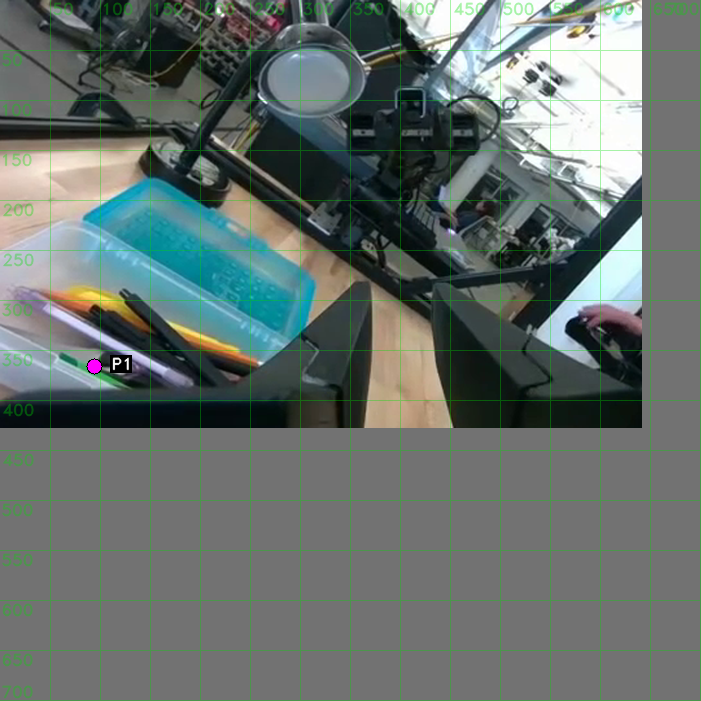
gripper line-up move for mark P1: 19.8cm left; 13.4cm down
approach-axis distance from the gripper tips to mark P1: 14.1cm
